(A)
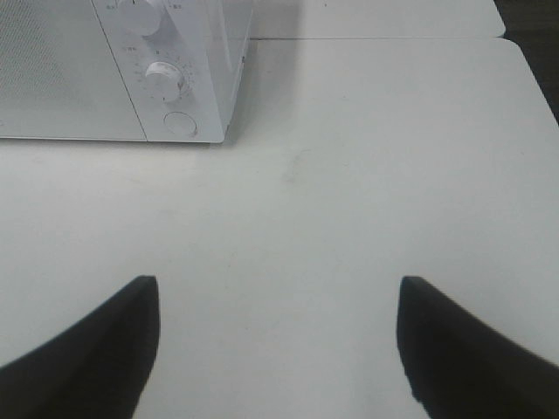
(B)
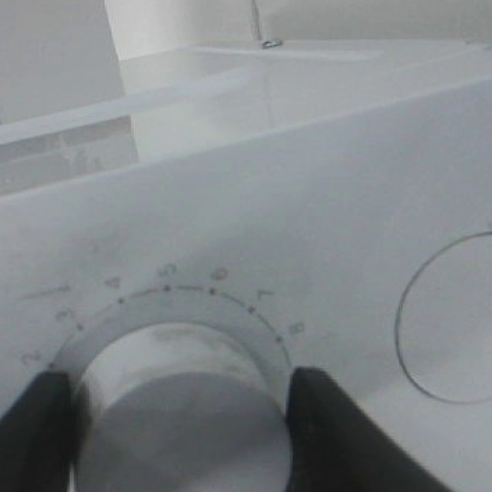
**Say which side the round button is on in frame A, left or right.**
Left

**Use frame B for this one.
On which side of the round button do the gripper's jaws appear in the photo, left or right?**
Left

